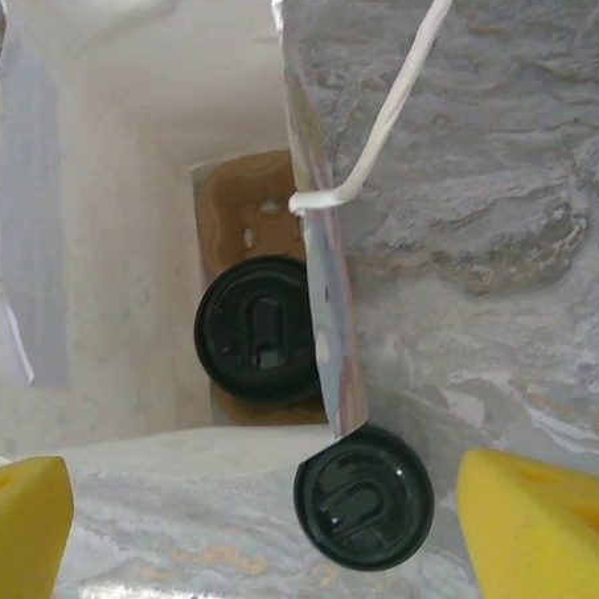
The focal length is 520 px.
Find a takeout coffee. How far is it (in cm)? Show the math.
Position in the image: (257, 331)
Edge pixels: (244, 260), (262, 405)
Size in pixels = √((262 − 244)² + (405 − 260)²) = 146 px
Actual size ≈ 8.3 cm
Depth = focal length × actual size ÷ size in pixels = 520 × 8.3 ÷ 146 = 29.6 cm
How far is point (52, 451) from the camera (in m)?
0.19
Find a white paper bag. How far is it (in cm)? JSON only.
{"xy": [118, 163], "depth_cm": 30.3}
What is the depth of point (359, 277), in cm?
42.0
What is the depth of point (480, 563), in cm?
8.6
